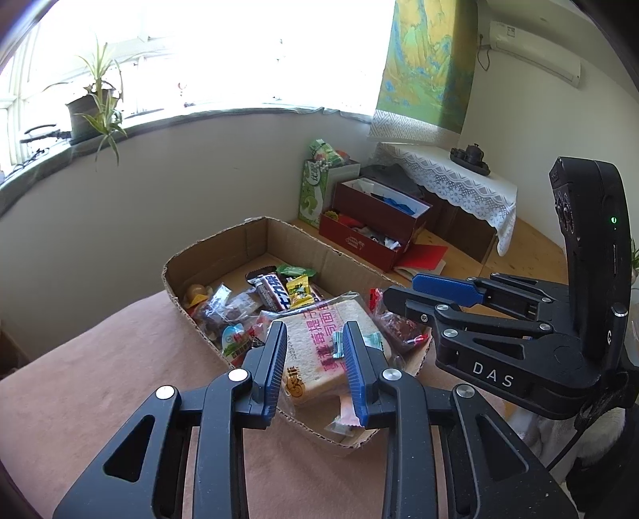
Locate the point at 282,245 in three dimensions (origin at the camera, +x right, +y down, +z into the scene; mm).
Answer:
(-45, -28, 337)

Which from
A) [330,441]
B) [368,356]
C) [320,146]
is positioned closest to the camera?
[368,356]

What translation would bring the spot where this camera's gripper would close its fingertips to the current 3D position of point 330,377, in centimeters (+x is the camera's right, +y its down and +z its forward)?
(1.3, 5.9, 5.8)

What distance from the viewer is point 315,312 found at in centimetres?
22.8

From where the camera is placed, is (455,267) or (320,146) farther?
(455,267)

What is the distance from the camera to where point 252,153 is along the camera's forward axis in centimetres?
66.8

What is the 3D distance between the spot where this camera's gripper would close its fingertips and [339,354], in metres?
0.088

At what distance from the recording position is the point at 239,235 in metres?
0.313

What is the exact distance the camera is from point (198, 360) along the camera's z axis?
0.724 ft

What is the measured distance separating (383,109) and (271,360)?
112.2 centimetres

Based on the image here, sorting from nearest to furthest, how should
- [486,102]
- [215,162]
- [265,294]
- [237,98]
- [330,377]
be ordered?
[330,377] < [265,294] < [215,162] < [237,98] < [486,102]

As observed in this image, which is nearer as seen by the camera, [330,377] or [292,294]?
[330,377]

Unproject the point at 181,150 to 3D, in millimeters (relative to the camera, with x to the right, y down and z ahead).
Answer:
(-339, -292, 511)

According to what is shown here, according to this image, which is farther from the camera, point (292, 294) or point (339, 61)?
point (339, 61)

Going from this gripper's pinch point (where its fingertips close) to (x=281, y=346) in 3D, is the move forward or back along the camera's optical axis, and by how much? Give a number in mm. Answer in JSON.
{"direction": "back", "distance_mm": 28}

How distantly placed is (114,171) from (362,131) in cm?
92.9

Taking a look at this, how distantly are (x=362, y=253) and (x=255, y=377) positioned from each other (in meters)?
0.746

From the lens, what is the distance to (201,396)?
0.069m

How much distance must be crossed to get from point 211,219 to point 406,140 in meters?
1.069

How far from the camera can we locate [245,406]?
0.221 feet

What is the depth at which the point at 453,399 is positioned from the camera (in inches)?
2.41

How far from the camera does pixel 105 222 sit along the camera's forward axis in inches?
17.26

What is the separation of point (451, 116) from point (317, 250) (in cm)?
183.3

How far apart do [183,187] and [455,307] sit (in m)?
0.666

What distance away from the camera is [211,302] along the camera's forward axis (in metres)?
0.232

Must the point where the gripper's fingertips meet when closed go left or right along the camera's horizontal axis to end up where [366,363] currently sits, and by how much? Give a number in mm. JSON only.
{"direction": "right", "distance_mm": 19}

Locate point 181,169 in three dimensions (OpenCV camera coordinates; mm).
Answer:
(-350, -250, 538)
